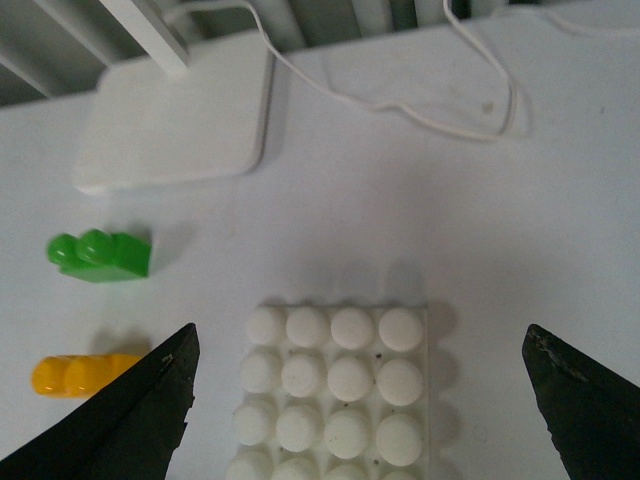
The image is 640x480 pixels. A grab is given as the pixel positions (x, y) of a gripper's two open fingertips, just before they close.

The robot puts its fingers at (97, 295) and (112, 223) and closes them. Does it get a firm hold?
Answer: Yes

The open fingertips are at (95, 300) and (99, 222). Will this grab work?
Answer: Yes

